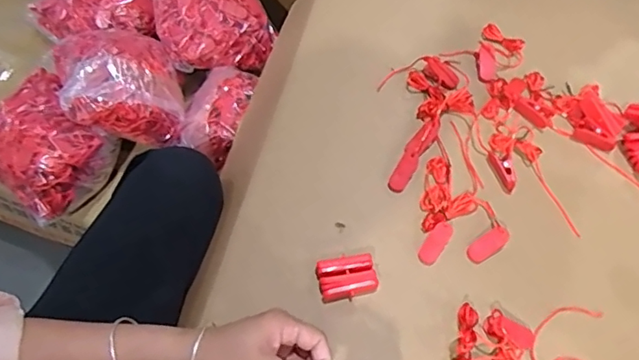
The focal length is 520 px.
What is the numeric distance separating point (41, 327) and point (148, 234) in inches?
7.44

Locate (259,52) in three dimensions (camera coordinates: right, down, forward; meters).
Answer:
(-0.103, -0.220, 0.890)

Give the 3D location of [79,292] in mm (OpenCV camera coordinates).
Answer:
(-262, 122, 566)

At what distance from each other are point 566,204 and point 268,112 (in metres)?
0.387

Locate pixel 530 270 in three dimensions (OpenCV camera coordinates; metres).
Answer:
(0.233, 0.100, 0.573)

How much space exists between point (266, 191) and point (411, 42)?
0.929ft

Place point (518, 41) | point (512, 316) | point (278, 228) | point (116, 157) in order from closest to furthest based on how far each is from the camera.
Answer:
point (512, 316)
point (278, 228)
point (518, 41)
point (116, 157)

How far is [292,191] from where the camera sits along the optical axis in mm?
624

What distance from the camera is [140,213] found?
0.620 meters

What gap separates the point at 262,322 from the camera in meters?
0.434

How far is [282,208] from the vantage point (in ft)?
2.021

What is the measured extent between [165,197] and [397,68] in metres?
0.342

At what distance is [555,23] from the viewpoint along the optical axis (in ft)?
2.365

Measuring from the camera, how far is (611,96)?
26.57 inches

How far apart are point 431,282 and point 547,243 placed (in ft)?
0.465

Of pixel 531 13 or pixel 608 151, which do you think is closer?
pixel 608 151

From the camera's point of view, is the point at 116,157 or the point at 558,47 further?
the point at 116,157

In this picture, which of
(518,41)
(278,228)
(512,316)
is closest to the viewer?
(512,316)

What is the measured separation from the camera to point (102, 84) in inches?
28.81

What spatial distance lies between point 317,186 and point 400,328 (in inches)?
7.45

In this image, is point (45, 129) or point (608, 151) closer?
point (608, 151)

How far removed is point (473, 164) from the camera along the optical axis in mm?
625

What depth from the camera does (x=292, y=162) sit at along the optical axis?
2.099ft
